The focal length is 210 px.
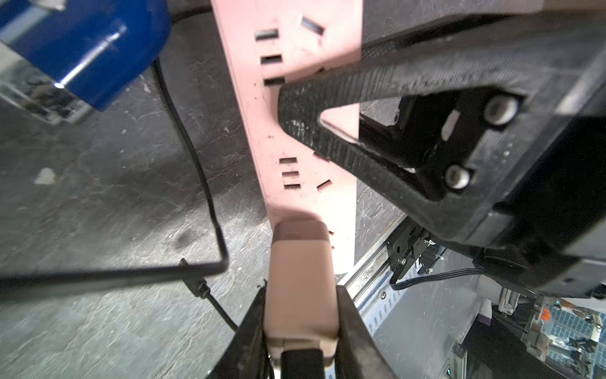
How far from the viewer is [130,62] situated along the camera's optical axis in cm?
8.6

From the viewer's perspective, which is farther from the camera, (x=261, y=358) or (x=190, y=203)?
(x=190, y=203)

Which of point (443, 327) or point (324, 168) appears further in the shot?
point (443, 327)

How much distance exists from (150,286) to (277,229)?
0.092 m

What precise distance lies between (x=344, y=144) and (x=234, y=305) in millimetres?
149

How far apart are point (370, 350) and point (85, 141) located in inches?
5.64

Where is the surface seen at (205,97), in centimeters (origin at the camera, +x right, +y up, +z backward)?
(-5.6, 4.6, -12.4)

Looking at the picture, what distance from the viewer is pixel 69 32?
0.070m

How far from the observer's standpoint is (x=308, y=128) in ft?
0.248

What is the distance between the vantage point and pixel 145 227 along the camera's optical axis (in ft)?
0.392

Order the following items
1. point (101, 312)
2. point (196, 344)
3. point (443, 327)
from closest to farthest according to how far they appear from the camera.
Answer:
point (101, 312), point (196, 344), point (443, 327)

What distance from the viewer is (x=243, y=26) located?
0.223 ft

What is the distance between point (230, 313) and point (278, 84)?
0.160 meters

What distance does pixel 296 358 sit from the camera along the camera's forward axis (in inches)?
2.60

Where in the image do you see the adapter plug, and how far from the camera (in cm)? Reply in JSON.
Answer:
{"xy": [300, 261], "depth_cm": 8.4}

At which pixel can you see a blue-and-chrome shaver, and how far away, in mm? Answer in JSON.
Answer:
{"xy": [91, 49], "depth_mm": 75}

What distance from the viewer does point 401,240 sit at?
276 millimetres

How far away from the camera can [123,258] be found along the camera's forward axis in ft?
0.381

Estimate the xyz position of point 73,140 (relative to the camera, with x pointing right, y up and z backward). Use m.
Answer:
(-0.105, 0.017, -0.097)
